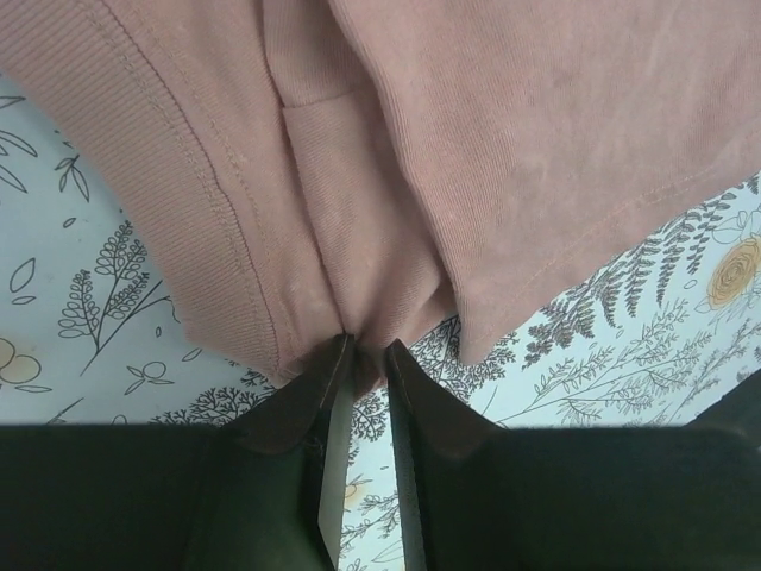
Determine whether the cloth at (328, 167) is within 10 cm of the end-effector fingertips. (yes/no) Yes.
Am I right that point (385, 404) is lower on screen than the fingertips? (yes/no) Yes.
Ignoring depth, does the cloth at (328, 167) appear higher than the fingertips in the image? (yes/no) Yes.
